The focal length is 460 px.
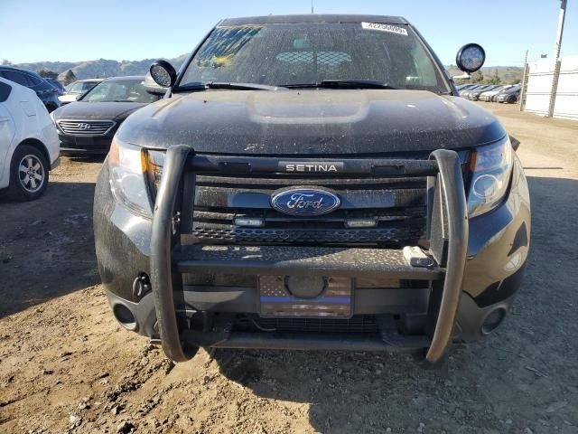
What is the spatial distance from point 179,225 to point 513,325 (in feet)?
7.63

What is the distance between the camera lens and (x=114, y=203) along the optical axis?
2.07 metres

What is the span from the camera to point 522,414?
221 cm

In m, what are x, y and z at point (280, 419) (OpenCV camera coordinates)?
(-0.04, 0.96, 2.20)

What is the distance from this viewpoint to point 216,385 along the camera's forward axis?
244cm

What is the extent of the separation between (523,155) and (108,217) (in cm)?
1062

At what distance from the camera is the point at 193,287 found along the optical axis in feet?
6.15

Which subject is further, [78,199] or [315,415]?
[78,199]

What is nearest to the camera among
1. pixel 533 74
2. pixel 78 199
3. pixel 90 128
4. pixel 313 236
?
pixel 313 236

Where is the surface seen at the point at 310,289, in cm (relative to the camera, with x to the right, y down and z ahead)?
(8, 29, 185)

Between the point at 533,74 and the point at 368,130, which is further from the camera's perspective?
the point at 533,74

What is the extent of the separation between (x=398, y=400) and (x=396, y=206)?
3.53 feet

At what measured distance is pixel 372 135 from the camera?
191 centimetres

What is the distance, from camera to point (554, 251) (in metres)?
4.19

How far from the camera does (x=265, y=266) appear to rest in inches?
66.9

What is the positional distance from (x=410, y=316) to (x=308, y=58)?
78.8 inches

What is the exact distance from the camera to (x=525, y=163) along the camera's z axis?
9266mm

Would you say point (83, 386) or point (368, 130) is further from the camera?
point (83, 386)

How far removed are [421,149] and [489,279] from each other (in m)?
0.61

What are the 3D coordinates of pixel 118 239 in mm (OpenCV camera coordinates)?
(-733, 95, 1995)

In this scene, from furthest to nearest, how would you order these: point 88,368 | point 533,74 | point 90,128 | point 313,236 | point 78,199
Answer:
point 533,74 → point 90,128 → point 78,199 → point 88,368 → point 313,236

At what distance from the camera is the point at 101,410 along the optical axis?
7.39ft

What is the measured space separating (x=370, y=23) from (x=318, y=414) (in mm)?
2724
